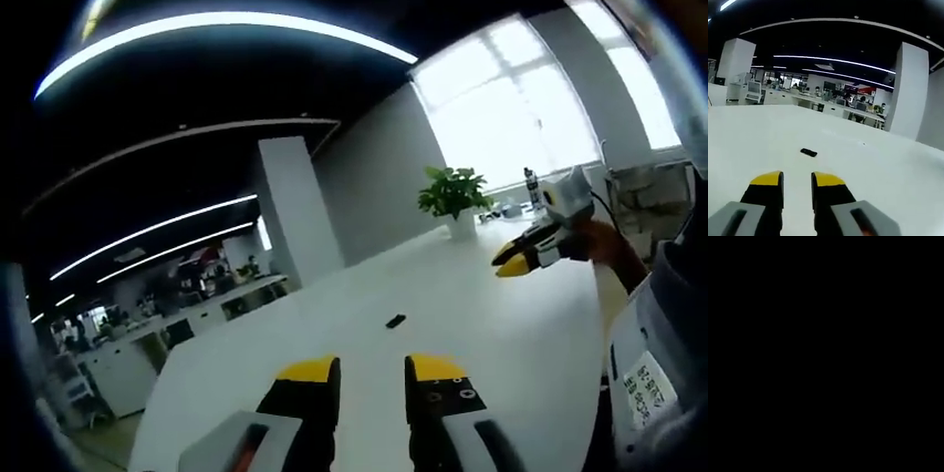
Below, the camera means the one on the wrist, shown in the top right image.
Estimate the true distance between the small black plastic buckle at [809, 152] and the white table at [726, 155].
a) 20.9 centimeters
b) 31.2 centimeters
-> a
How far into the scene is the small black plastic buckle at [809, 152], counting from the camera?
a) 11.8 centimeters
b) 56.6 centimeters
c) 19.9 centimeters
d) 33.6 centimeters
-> d
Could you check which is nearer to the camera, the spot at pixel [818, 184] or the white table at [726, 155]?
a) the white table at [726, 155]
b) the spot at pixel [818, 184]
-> b
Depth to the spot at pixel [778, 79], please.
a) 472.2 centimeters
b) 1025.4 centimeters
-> a
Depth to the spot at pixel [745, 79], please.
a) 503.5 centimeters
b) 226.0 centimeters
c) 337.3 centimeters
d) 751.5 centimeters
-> c
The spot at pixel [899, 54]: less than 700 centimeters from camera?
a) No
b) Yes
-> b
